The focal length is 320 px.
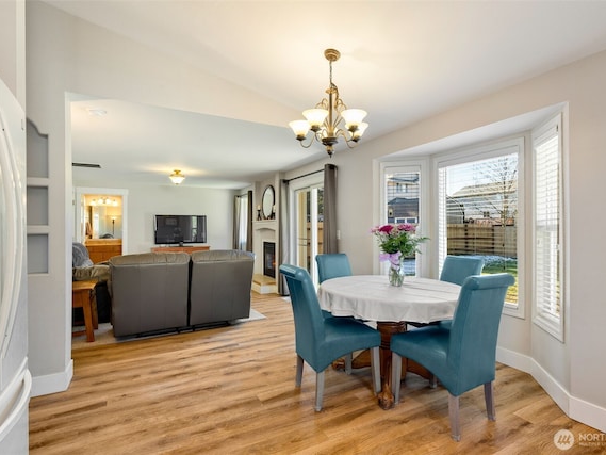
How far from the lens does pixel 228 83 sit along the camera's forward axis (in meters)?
3.28

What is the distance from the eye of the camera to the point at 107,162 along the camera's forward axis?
210 inches

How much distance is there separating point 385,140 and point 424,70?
1.33m

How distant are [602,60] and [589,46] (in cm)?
13

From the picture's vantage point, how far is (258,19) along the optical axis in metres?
2.32

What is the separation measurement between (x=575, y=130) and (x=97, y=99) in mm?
3681

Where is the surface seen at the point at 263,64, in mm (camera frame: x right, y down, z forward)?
(-345, -1437, 2863)

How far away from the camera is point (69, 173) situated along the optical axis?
2688 mm

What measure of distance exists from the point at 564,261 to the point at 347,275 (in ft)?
6.40

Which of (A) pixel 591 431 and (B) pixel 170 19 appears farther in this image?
(B) pixel 170 19

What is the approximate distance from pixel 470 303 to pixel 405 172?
2404mm

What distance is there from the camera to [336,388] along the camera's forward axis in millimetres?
2562

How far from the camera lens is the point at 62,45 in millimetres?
2598

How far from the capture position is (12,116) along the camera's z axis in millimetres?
1183

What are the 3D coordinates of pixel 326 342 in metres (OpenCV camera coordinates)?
(0.17, 0.80, 2.25)

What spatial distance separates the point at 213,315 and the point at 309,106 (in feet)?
9.02

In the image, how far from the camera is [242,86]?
334 cm

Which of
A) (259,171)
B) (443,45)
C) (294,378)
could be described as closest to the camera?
(443,45)

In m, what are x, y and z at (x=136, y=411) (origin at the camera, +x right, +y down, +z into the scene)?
(-1.15, 1.28, 2.28)

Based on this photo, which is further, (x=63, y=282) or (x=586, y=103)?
(x=63, y=282)

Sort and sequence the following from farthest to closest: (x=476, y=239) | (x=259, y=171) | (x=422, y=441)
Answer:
(x=259, y=171) > (x=476, y=239) > (x=422, y=441)

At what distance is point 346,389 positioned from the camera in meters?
2.54
